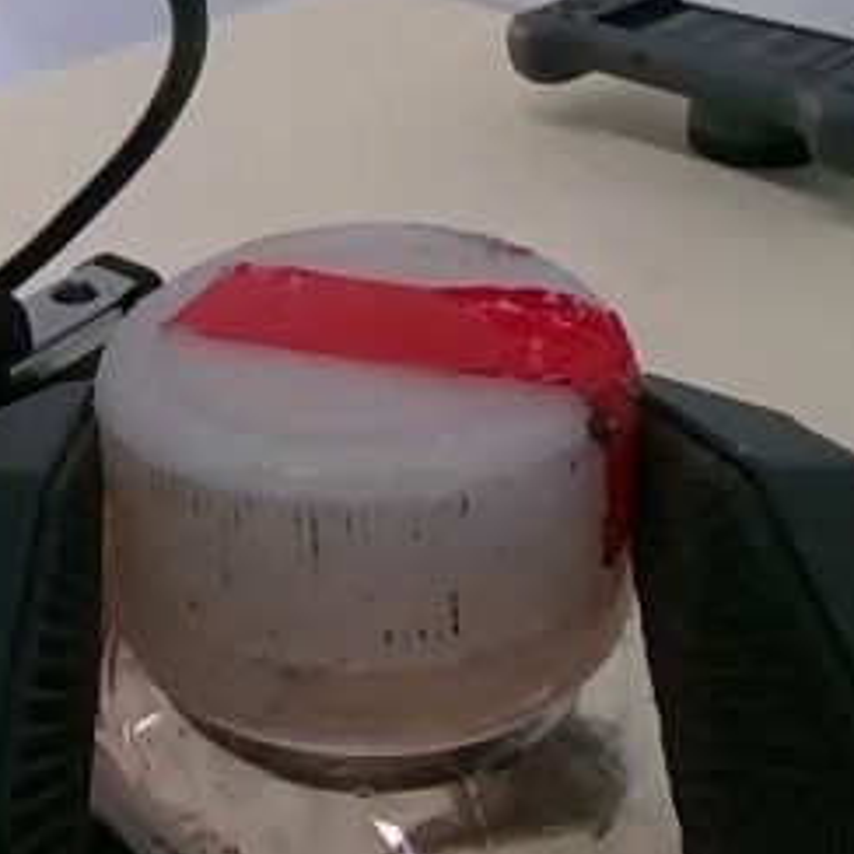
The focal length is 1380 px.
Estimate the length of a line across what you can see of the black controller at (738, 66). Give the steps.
Actual size ~ 6.8 cm
Endpoints: (719, 158), (749, 14)
Size in the image = sqrt((749 - 719)**2 + (158 - 14)**2) = 147 px
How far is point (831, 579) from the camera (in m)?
0.068
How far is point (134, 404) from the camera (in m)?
0.094
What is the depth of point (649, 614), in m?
0.090
